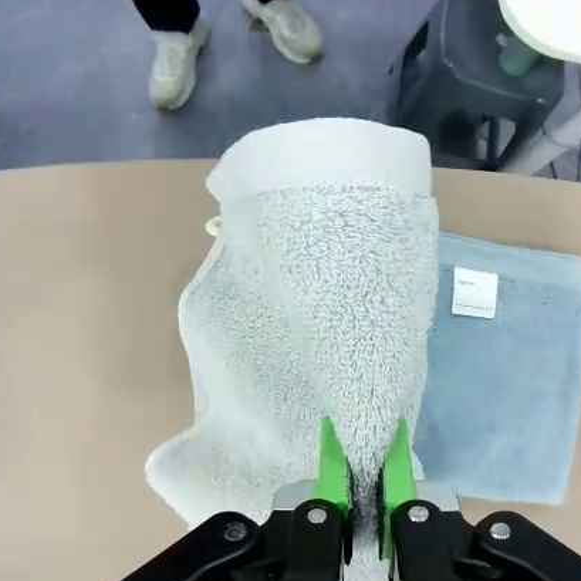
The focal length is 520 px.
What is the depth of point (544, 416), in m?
0.34
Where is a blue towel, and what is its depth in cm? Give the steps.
Pixel: (500, 411)
Edges: (488, 499), (520, 249)
Size in pixels = √((520 − 488)² + (499 − 249)²) = 252 px
Physical size ≈ 17.6 cm
Depth = focal length × physical size / size in pixels = 520 × 17.6 / 252 = 36.3 cm
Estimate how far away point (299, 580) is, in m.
0.09
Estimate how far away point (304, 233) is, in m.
0.13
